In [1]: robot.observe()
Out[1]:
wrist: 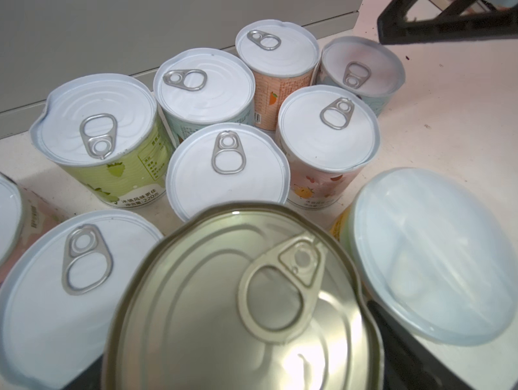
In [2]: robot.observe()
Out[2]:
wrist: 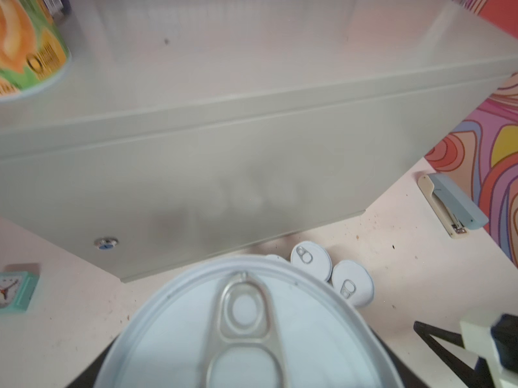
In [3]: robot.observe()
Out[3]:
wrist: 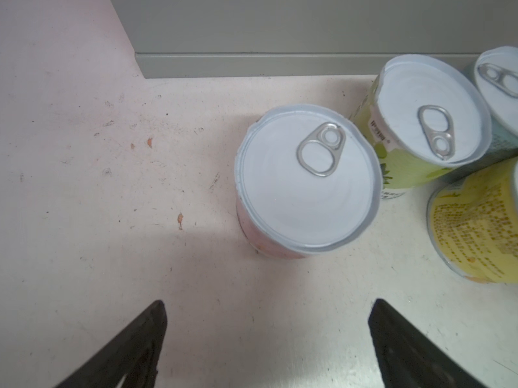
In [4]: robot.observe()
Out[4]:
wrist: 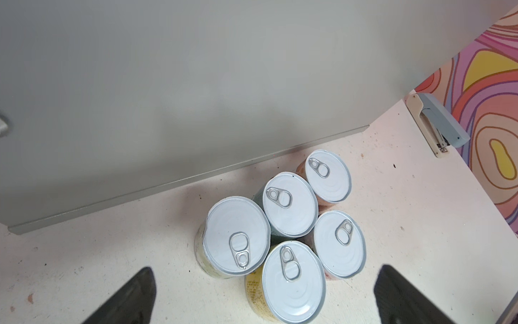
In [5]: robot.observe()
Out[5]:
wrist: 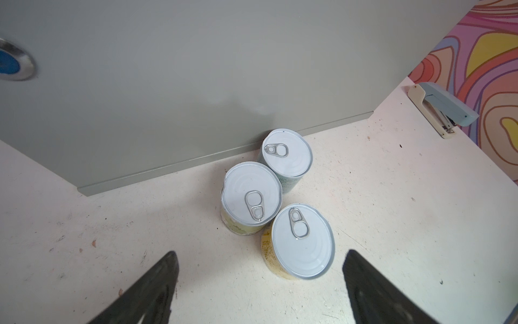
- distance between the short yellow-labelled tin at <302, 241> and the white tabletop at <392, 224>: 20.4 cm.
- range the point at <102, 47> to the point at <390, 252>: 40.1 cm.
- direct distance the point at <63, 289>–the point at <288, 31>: 32.9 cm.
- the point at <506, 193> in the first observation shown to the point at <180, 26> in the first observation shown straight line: 36.0 cm.
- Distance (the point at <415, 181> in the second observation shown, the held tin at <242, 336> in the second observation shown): 68.6 cm.
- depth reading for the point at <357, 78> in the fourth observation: 25.8 cm.
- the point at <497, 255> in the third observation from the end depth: 12.5 cm.
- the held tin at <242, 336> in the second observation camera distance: 7.3 cm.
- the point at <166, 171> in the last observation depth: 25.9 cm.
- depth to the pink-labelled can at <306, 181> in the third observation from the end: 10.7 cm.
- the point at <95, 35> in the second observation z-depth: 17.4 cm.
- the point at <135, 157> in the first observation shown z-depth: 14.4 cm.
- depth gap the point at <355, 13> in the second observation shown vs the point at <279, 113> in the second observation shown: 6.7 cm.
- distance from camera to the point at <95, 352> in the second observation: 34.3 cm.
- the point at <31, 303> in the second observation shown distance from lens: 36.1 cm.
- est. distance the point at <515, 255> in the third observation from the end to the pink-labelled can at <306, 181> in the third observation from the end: 12.6 cm.
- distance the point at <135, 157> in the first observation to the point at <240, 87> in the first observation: 8.9 cm.
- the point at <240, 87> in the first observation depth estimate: 16.7 cm.
